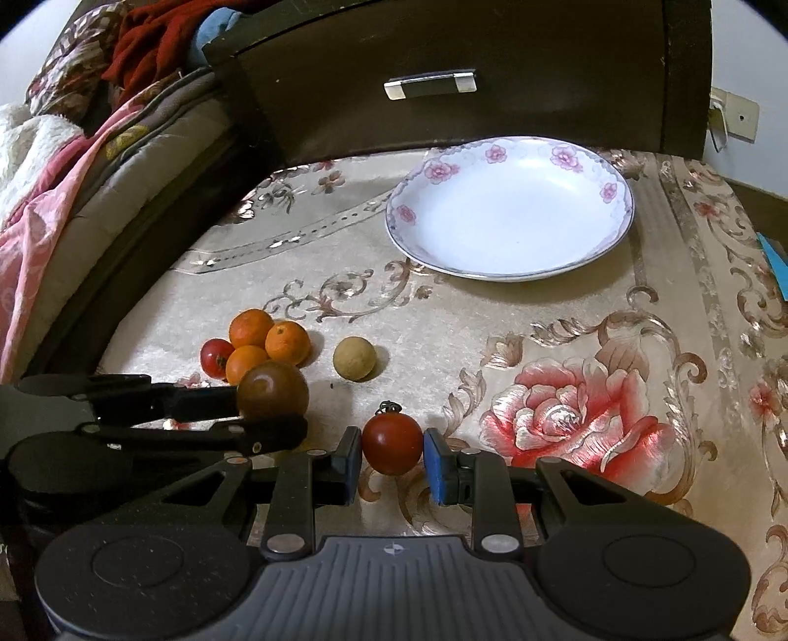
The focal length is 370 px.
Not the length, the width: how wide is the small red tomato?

2.6 cm

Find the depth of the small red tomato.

13.6 cm

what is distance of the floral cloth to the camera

16.6 cm

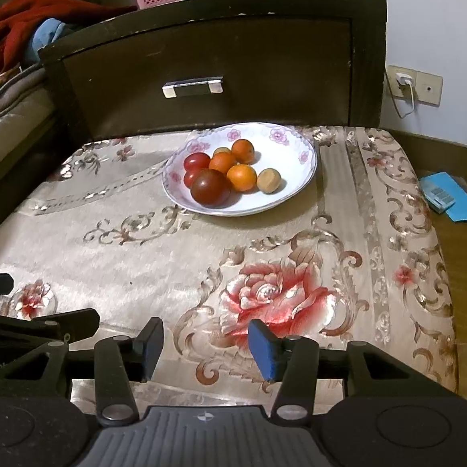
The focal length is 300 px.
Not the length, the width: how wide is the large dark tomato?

3.9 cm

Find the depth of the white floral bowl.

32.3 cm

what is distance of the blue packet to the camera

61.5 cm

